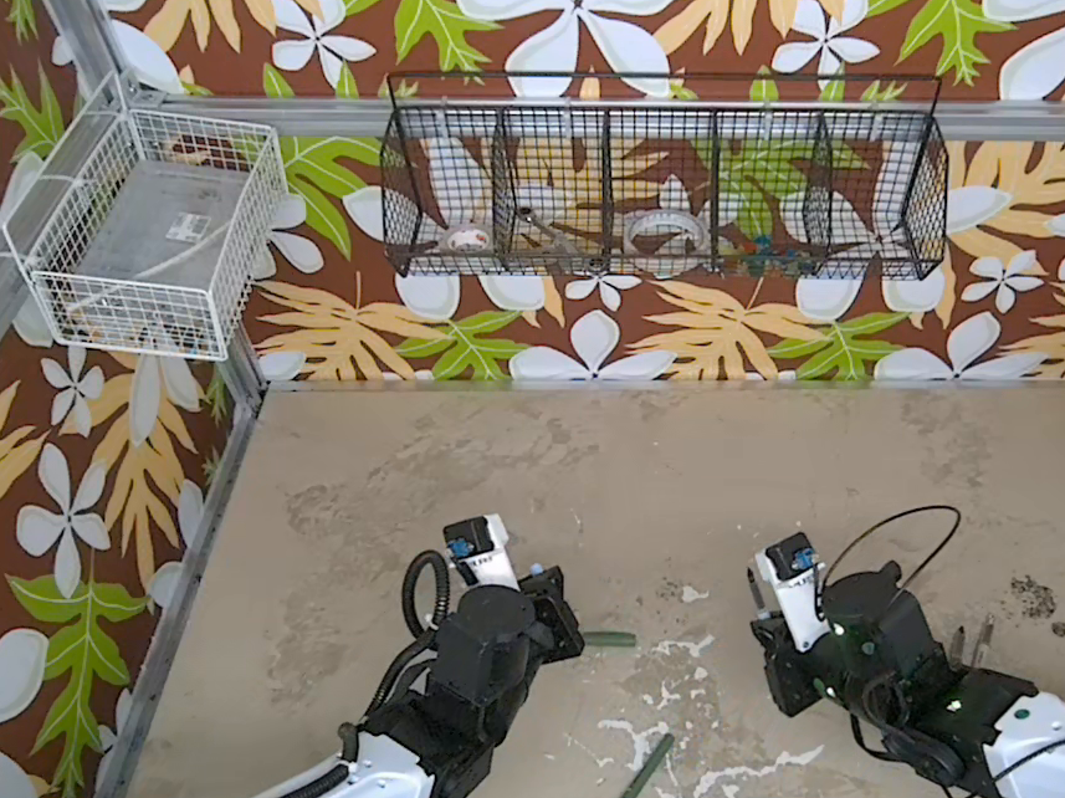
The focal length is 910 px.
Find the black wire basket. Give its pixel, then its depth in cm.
(613, 173), 98.5 cm
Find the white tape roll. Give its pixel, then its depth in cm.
(674, 236), 109.4 cm
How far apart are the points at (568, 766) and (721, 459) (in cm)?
42.8
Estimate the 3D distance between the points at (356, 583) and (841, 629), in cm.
60.1
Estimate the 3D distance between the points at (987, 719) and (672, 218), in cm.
62.3
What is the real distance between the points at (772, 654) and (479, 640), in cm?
25.0
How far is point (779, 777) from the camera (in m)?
0.90
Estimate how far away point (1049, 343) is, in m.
1.22
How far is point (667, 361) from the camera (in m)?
1.24
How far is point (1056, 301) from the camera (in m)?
1.17
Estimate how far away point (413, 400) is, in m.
1.24
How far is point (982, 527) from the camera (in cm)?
108.9
